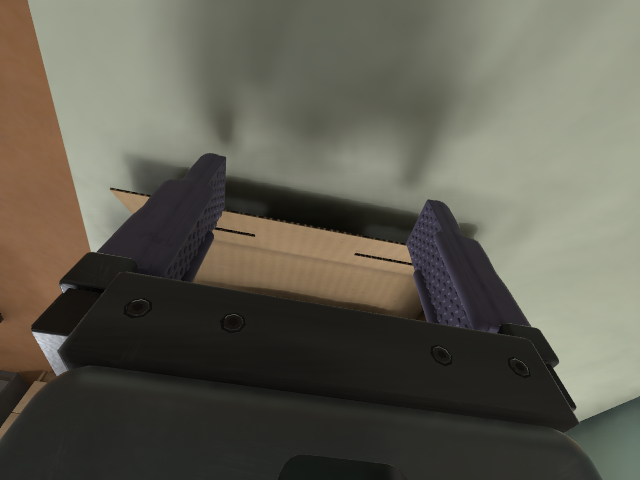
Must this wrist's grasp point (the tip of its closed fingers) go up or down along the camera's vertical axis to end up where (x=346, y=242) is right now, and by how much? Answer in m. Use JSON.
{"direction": "down", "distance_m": 0.020}

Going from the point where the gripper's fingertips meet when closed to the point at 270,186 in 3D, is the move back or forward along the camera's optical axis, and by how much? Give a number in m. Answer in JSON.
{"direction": "forward", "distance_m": 0.040}

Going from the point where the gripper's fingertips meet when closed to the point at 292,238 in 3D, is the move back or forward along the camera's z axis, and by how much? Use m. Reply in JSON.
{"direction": "forward", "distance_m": 0.046}

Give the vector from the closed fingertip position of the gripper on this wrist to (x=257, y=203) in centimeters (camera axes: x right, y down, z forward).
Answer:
(-4.2, -0.6, 4.9)

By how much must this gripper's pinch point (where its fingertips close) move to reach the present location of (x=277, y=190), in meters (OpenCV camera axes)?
(-0.028, -0.013, 0.042)

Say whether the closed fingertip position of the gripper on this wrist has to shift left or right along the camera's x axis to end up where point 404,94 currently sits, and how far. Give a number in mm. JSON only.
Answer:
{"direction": "right", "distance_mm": 40}

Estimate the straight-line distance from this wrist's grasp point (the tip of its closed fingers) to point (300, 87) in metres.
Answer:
0.06

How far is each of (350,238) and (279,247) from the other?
0.187 feet

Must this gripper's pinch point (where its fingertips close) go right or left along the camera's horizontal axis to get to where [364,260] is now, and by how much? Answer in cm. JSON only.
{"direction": "right", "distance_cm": 2.9}

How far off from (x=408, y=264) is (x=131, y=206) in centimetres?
18.0

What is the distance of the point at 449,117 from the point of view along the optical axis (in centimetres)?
16.1

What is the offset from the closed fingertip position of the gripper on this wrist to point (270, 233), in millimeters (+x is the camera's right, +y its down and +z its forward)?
(-33, 14, 43)

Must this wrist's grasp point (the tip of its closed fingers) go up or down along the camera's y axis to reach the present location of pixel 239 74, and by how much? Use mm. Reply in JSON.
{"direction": "up", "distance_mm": 63}

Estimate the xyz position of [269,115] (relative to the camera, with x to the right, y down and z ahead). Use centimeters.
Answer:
(-2.7, -6.6, 16.4)

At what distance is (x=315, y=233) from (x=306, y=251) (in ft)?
0.12

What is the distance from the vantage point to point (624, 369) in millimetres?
317

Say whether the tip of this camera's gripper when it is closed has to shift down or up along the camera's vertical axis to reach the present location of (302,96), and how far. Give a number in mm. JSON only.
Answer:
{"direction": "up", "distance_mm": 55}

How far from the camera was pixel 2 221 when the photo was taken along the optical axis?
4.206ft

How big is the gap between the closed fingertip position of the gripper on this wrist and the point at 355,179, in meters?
0.04

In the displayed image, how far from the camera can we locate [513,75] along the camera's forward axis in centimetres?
14.7
